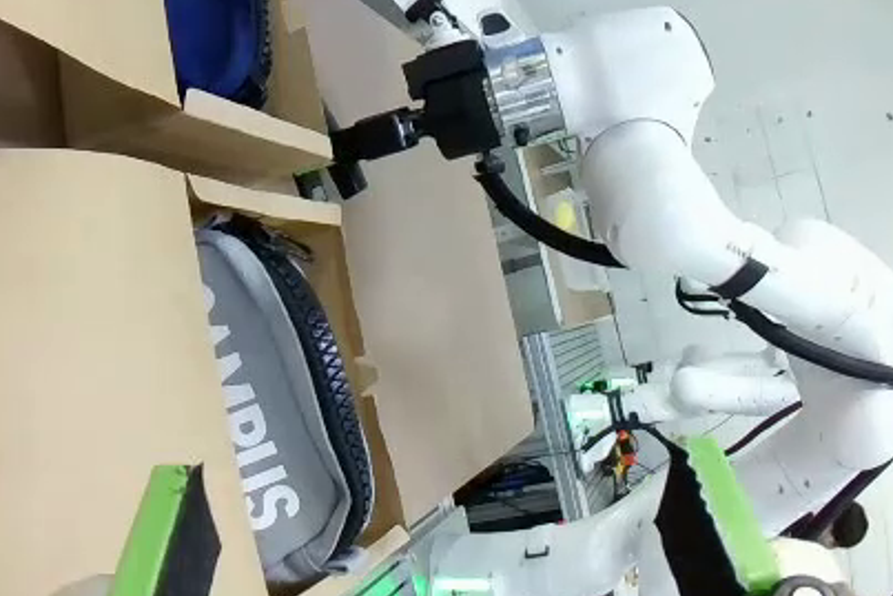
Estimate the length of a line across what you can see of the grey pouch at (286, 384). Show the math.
Real size ~ 20.7 cm
Edge pixels: (250, 221), (327, 570)
Size in pixels = sqrt((327 - 250)**2 + (570 - 221)**2) = 357 px
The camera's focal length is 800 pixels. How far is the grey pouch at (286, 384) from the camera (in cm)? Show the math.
Distance = focal length * real size / size in pixels = 800 * 20.7 / 357 = 46.4 cm
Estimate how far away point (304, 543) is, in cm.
43.9
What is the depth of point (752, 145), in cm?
312.6
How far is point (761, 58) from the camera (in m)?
3.108
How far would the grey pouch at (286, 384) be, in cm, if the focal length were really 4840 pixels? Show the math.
Distance = focal length * real size / size in pixels = 4840 * 20.7 / 357 = 280.6 cm
